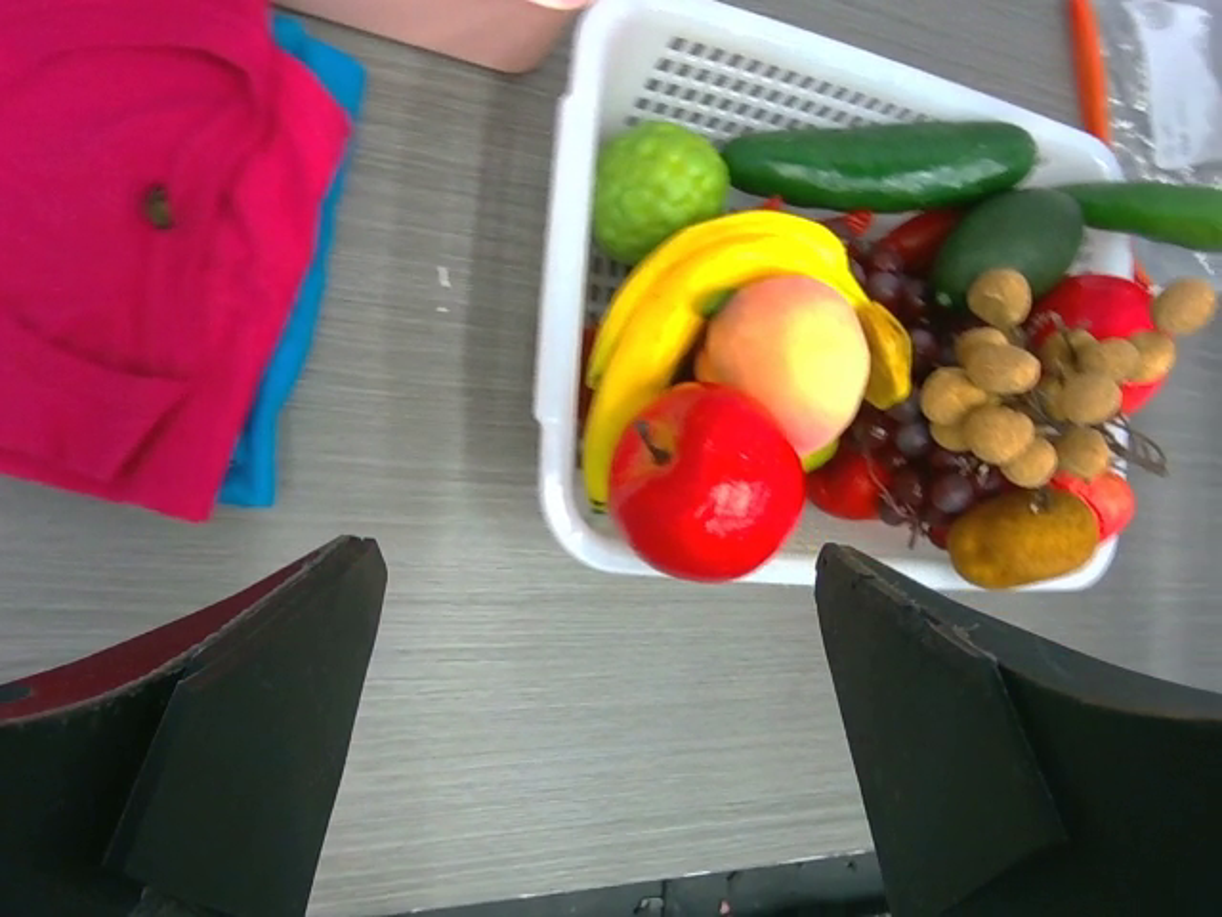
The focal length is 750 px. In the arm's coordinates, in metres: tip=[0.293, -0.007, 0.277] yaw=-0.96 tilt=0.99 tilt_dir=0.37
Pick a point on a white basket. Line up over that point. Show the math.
White basket: pixel (569, 287)
Spot straight below the gripper: (427, 531)
Gap right in the picture ≈ 0.043 m
Gap up in the picture ≈ 0.104 m
Picture right, in the arm's axes = (cos(yaw), sin(yaw)) = (cos(-0.96), sin(-0.96)) = (0.574, -0.819)
Picture up, in the arm's axes = (-sin(yaw), cos(yaw)) = (0.819, 0.574)
Move = gap right × picture right + gap up × picture up = 0.043 × (0.574, -0.819) + 0.104 × (0.819, 0.574) = (0.110, 0.024) m
Goal = tip + move = (0.293, -0.007) + (0.110, 0.024) = (0.403, 0.017) m
Length of the move = √(0.110² + 0.024²) = 0.113 m
Already lined up (within 0.02 m)? 0.113 ≥ 0.02, so no
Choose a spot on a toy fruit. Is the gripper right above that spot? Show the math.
Toy fruit: pixel (793, 352)
Spot straight below the gripper: (427, 531)
Gap right in the picture ≈ 0.126 m
Gap up in the picture ≈ 0.074 m
Picture right, in the arm's axes = (cos(yaw), sin(yaw)) = (cos(-0.96), sin(-0.96)) = (0.574, -0.819)
Picture up, in the arm's axes = (-sin(yaw), cos(yaw)) = (0.819, 0.574)
Move = gap right × picture right + gap up × picture up = 0.126 × (0.574, -0.819) + 0.074 × (0.819, 0.574) = (0.133, -0.061) m
Goal = tip + move = (0.293, -0.007) + (0.133, -0.061) = (0.426, -0.068) m
Length of the move = √(0.133² + (-0.061)²) = 0.146 m
Lined up (within 0.02 m)? 0.146 ≥ 0.02, so no
